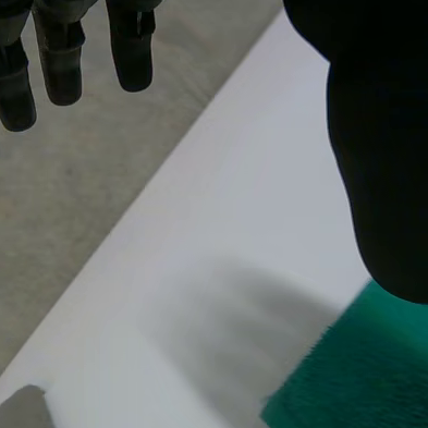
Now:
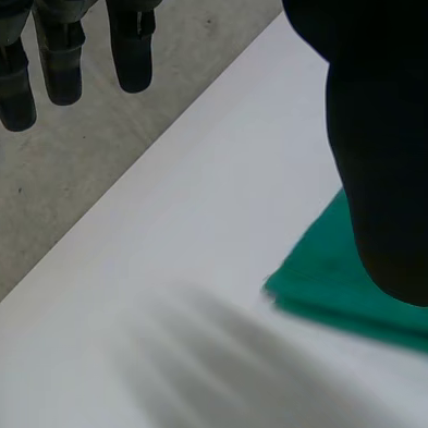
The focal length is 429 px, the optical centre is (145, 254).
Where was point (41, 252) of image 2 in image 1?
[99, 237]
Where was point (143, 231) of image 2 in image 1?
[222, 204]
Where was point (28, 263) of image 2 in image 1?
[86, 251]
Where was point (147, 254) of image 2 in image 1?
[235, 231]
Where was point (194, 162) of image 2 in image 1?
[273, 115]
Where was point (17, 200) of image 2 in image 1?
[68, 184]
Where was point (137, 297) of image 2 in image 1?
[235, 286]
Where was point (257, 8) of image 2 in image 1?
out of view
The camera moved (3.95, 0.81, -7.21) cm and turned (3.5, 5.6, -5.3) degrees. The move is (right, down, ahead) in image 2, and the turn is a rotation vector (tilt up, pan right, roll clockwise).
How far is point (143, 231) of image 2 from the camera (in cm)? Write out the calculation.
Same point in image 1: (222, 204)
Lens distortion: small
With the camera's turn undone = (222, 204) rotated by (-3.5, -5.6, 5.3) degrees = (182, 236)
Disparity in x = 182 − 143 = 39 px
Pixels from centre = 182 − 145 = 37 px
Depth = (focal length × move right − pixels from centre × move ahead) ÷ disparity = (429 × 3.95 − 37 × (-7.21)) ÷ 39 = (1694.55 − (-266.77)) ÷ 39 = 1961.32 ÷ 39 = 50.3 cm
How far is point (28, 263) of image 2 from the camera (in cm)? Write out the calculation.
Same point in image 1: (86, 251)
Lens distortion: small
With the camera's turn undone = (86, 251) rotated by (-3.5, -5.6, 5.3) degrees = (42, 270)
Disparity in x = 42 − 28 = 14 px
Pixels from centre = 42 − 145 = -103 px
Depth = (focal length × move right − pixels from centre × move ahead) ÷ disparity = (429 × 3.95 − (-103) × (-7.21)) ÷ 14 = (1694.55 − 742.63) ÷ 14 = 951.92 ÷ 14 = 68.0 cm
